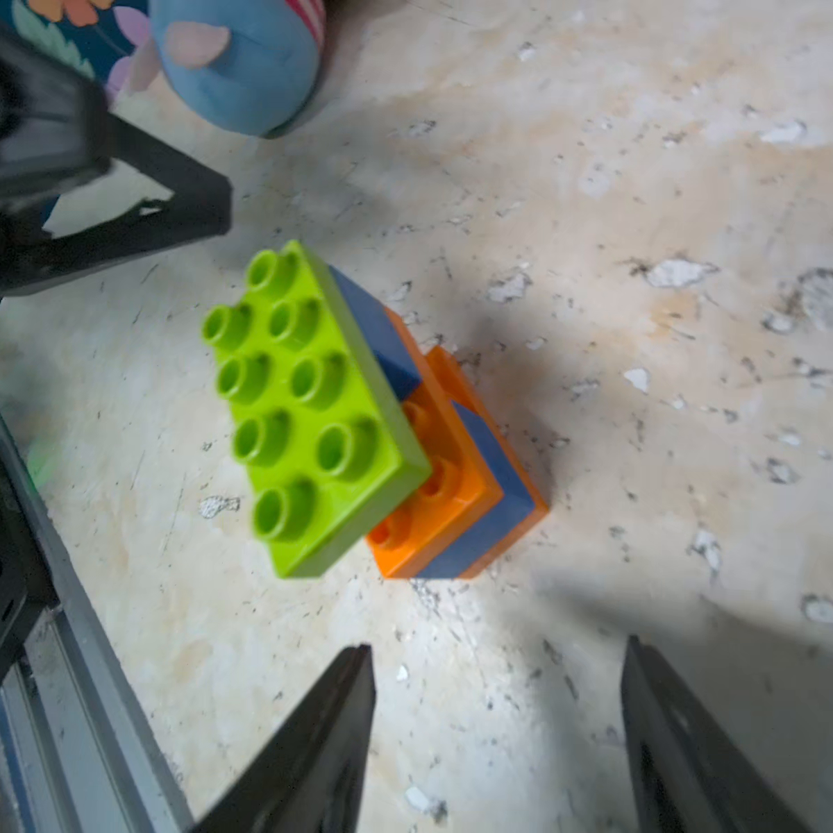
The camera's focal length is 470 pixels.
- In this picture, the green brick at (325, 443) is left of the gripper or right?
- Left.
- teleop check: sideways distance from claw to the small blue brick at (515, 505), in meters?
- 0.008 m to the right.
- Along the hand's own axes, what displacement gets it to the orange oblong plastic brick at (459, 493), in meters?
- 0.005 m to the left, 0.029 m up and 0.018 m forward.
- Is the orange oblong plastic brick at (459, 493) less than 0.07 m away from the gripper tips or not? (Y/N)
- Y.
